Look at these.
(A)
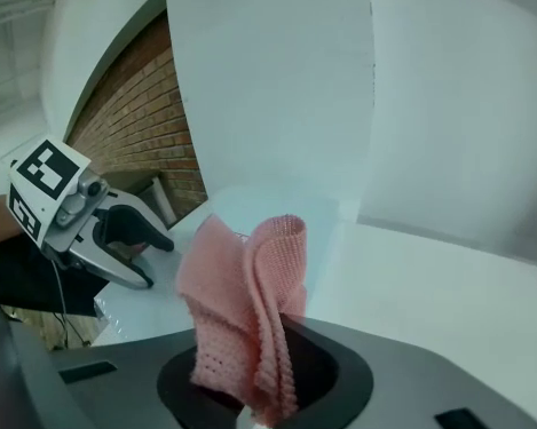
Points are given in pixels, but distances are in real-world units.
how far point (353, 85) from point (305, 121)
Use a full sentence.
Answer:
The segment joining point (353, 85) and point (305, 121) has a length of 9.5 cm.
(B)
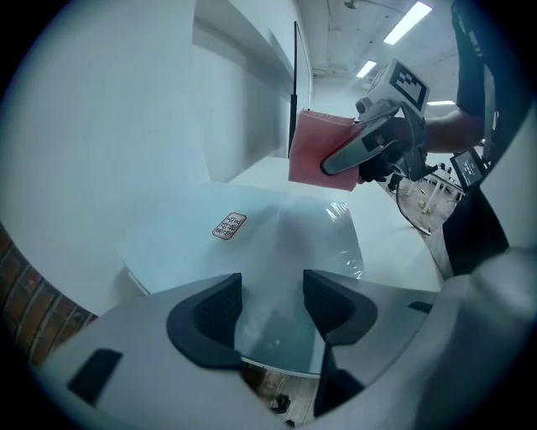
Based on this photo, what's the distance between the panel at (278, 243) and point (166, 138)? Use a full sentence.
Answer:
Going straight from the panel at (278, 243) to point (166, 138) covers 28.8 cm.
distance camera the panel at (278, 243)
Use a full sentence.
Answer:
The distance between the lens and the panel at (278, 243) is 13.1 cm.
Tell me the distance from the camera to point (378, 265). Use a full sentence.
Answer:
From where the picture was taken, point (378, 265) is about 16.0 cm away.
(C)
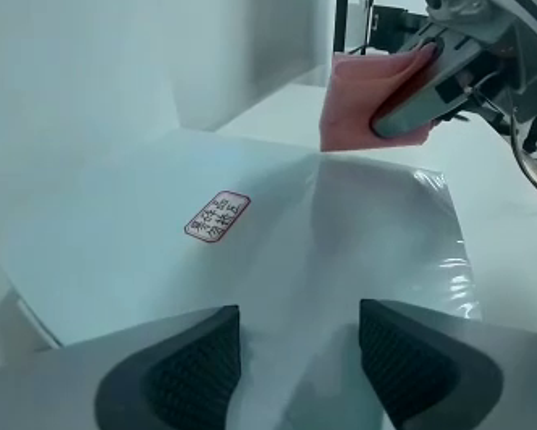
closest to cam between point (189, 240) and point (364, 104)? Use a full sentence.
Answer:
Looking at point (189, 240) and point (364, 104), what sits nearer the lens is point (189, 240).
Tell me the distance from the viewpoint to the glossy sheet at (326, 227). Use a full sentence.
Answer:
The distance from the camera to the glossy sheet at (326, 227) is 13.5 cm.
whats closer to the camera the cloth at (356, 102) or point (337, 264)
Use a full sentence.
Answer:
Of the cloth at (356, 102) and point (337, 264), nearest the camera position is point (337, 264).
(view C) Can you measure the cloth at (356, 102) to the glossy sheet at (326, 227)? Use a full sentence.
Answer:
Measured point to point, the cloth at (356, 102) and the glossy sheet at (326, 227) are 9.9 cm apart.
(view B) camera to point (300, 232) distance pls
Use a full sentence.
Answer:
The distance from the camera to point (300, 232) is 13.8 cm.
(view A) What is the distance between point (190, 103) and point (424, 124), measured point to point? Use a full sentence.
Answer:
The vector from point (190, 103) to point (424, 124) has a length of 54.8 cm.
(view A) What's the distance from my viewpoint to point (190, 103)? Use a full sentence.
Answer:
The distance between the lens and point (190, 103) is 35.4 cm.
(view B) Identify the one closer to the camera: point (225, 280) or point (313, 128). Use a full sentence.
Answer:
Of point (313, 128) and point (225, 280), the one nearer the lens is point (225, 280).
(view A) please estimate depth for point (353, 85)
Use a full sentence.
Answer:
Point (353, 85) is at a depth of 20.2 cm.
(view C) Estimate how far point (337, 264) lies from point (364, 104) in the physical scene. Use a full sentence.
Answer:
The segment joining point (364, 104) and point (337, 264) has a length of 12.1 cm.
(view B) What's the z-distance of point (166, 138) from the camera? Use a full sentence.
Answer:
Seen from the camera, point (166, 138) lies at a depth of 19.0 cm.
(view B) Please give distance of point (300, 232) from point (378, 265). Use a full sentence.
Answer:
Point (300, 232) and point (378, 265) sit about 15.8 cm from each other.
